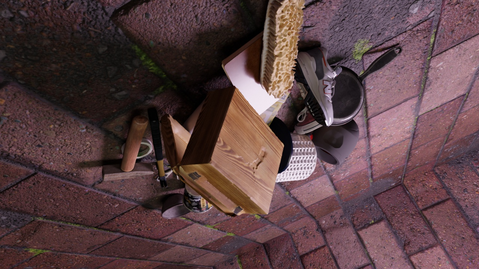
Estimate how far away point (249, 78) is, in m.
0.89
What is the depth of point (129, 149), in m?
1.00
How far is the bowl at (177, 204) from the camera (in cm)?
149.0
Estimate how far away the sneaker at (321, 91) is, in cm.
98.2
